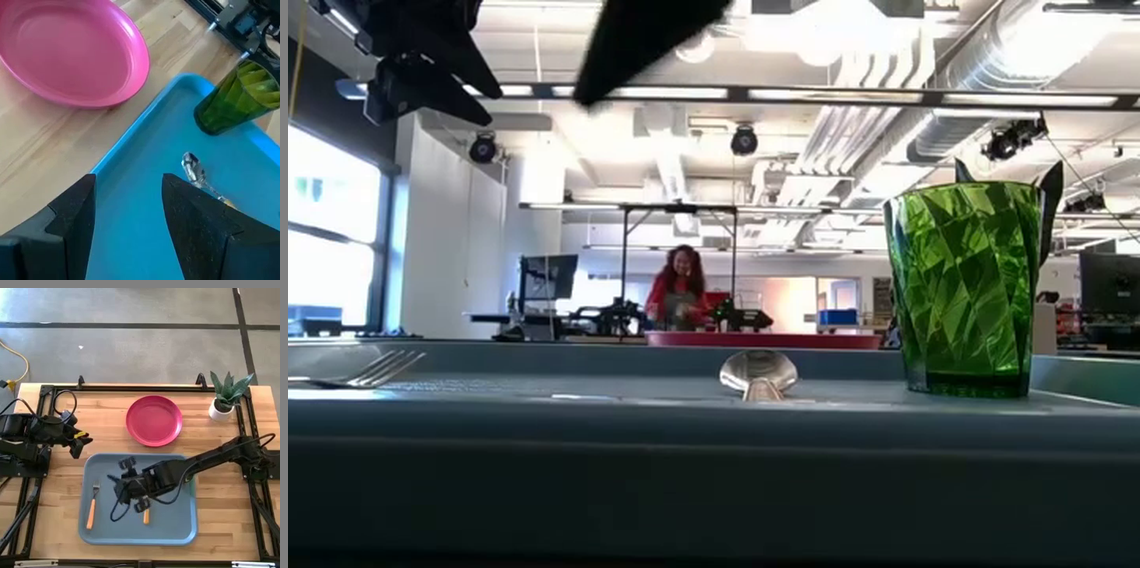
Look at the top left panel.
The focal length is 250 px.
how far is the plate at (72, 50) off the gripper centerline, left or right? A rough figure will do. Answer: left: 3 inches
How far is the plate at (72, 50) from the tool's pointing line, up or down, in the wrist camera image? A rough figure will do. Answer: up: 2 inches
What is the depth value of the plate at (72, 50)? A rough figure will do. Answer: around 16 inches
